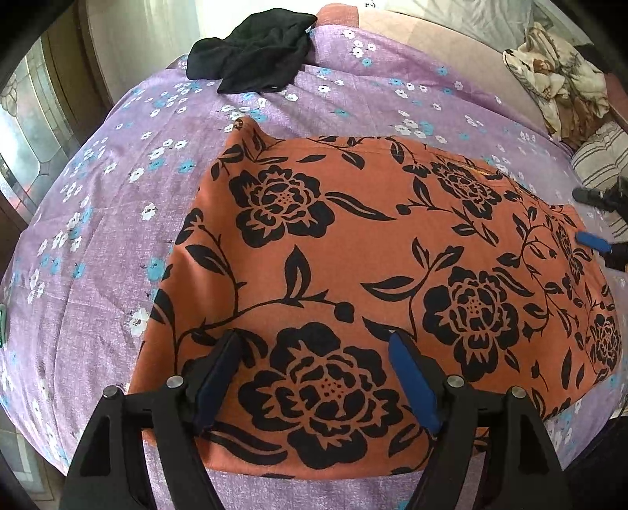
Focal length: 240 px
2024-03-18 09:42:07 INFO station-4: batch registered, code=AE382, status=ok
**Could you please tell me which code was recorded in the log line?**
The code recorded in the log line is AE382.

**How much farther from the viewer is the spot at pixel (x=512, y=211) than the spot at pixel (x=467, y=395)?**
4 inches

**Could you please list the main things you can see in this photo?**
I can see patterned fabric, a flowered sheet, a black cloth, some bundled fabrics and dark gripper jaws with blue parts.

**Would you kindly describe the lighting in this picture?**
Soft and fairly even.

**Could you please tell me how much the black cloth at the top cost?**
Sorry, the photo can't show its price.

